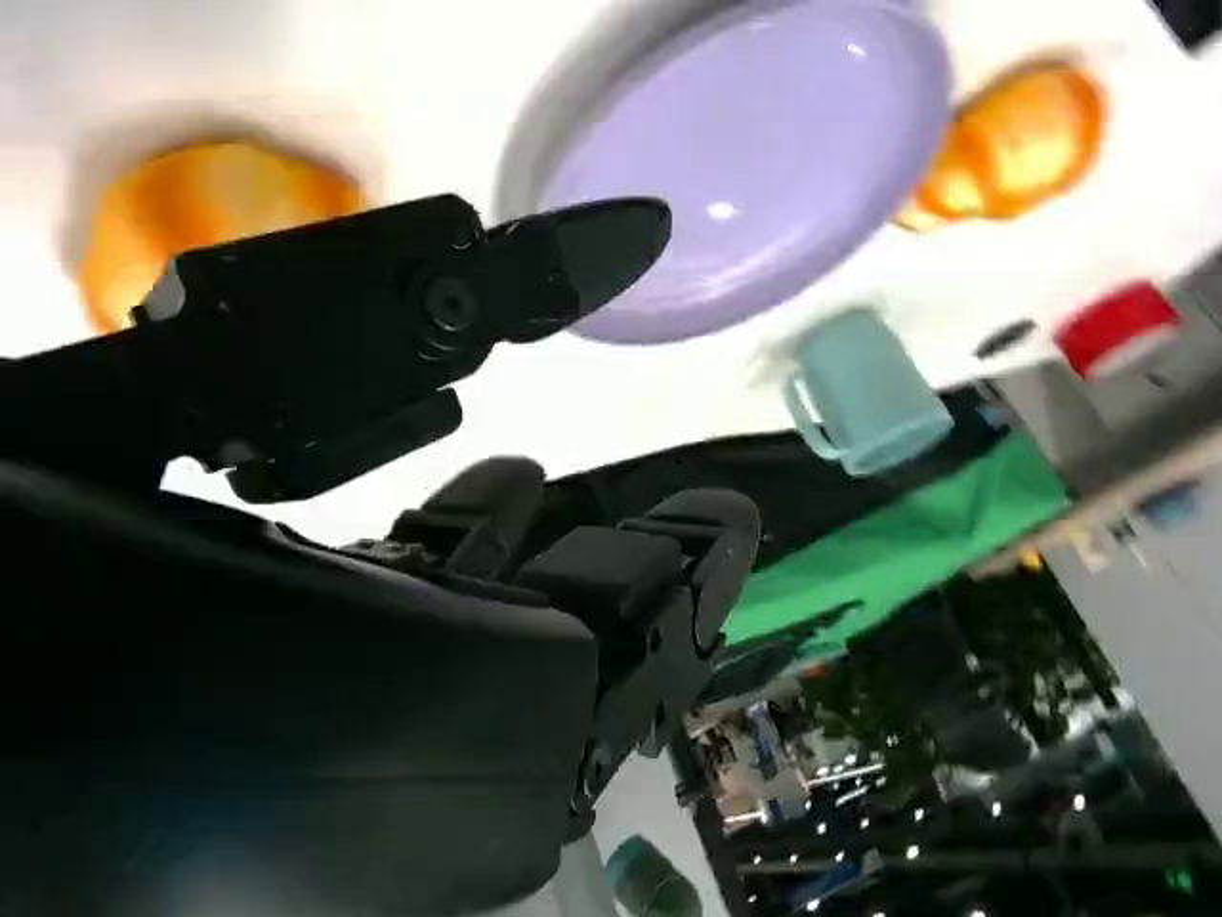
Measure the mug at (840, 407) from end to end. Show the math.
Actual size ~ 9.2 cm
Edge pixels: (801, 434), (912, 360)
Size in the image = sqrt((912 - 801)**2 + (434 - 360)**2) = 133 px
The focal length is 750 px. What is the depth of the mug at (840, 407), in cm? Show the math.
Distance from the camera = focal length * actual size / size in the image = 750 * 9.2 / 133 = 51.9 cm
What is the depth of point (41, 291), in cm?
25.5
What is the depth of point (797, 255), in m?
0.402
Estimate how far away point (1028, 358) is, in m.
0.777
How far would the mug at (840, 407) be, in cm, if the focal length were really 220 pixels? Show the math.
Distance from the camera = focal length * actual size / size in the image = 220 * 9.2 / 133 = 15.2 cm
